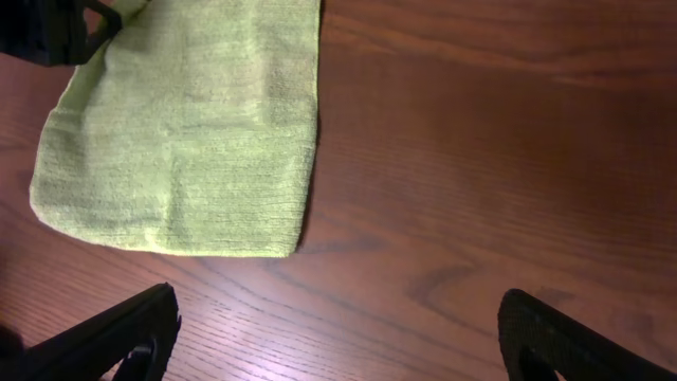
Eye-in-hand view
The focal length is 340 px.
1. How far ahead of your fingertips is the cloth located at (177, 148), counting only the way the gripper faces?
26.7cm
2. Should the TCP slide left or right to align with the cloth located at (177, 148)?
left
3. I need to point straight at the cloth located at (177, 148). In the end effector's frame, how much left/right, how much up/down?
16.6cm left, 3.8cm down
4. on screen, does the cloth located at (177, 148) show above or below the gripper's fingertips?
above
